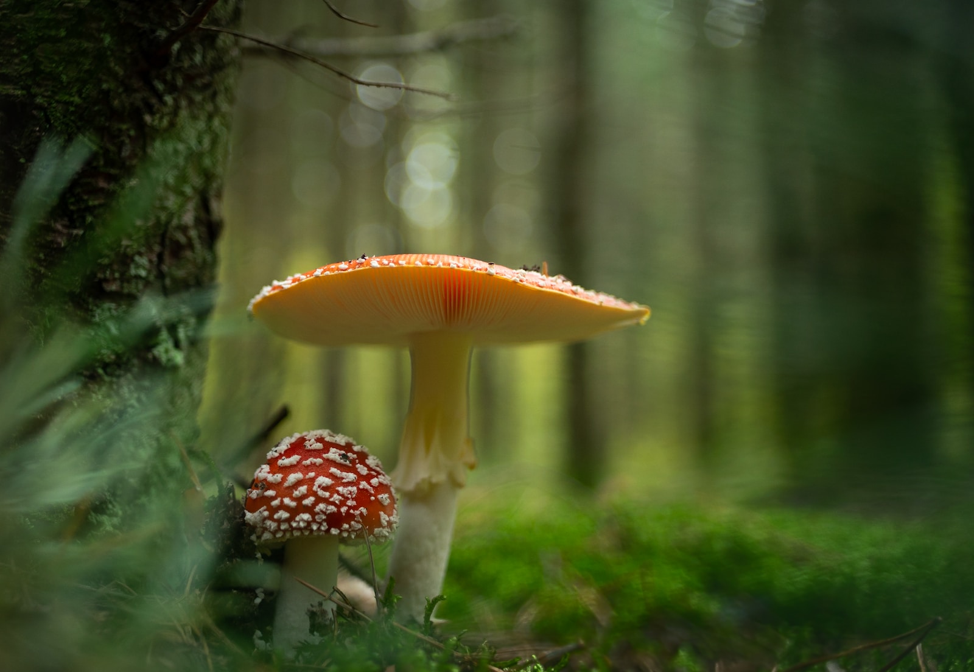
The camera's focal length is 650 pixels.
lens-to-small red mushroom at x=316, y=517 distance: 211 mm
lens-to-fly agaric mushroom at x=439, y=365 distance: 280 mm
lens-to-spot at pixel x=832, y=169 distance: 169 mm
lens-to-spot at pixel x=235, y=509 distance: 225 mm
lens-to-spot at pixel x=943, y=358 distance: 157 mm
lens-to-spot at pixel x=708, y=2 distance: 171 mm
